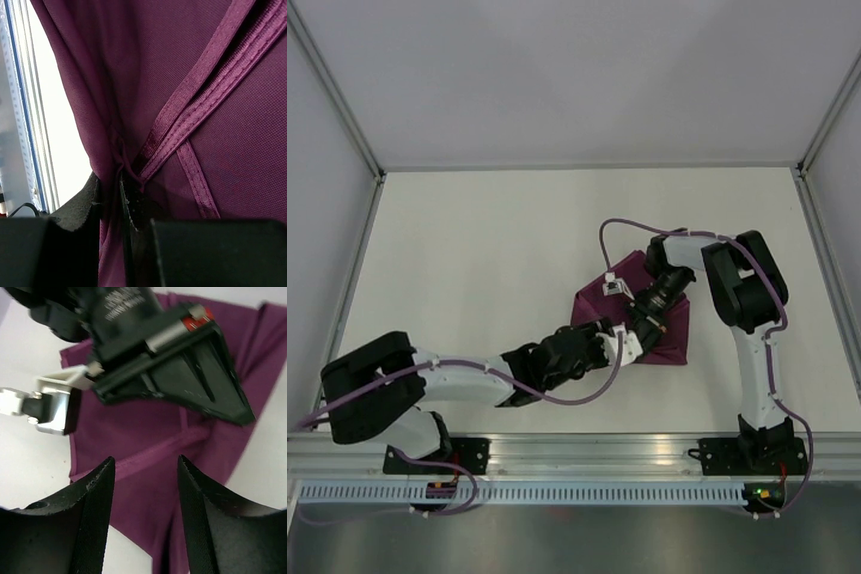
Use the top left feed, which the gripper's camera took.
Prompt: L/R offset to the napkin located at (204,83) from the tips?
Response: right by 0.038 m

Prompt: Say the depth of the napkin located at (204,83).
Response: 0.093 m

